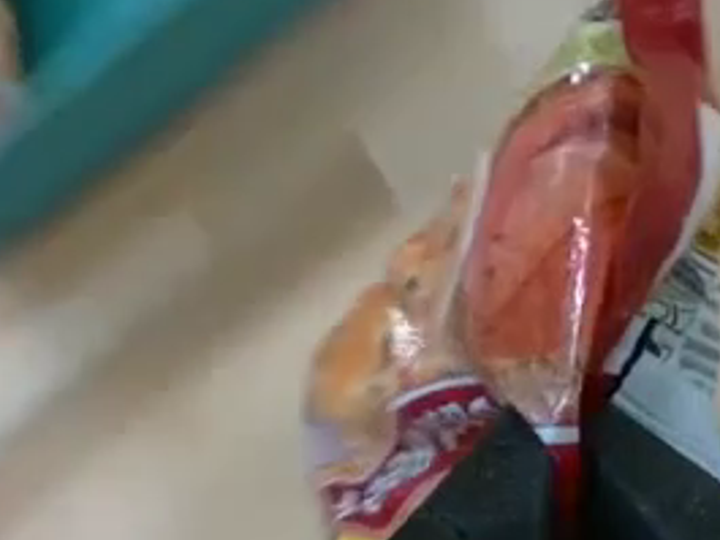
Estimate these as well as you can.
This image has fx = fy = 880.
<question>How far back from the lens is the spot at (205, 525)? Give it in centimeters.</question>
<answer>Approximately 24.2 centimeters</answer>
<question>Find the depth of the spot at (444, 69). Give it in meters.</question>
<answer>Approximately 0.238 meters</answer>
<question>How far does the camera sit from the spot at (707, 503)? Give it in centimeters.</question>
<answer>Approximately 7.2 centimeters</answer>
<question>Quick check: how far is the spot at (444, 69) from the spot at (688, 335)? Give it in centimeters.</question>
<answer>Approximately 15.4 centimeters</answer>
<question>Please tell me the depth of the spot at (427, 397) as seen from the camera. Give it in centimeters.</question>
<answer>Approximately 11.1 centimeters</answer>
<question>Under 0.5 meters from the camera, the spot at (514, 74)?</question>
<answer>Yes</answer>
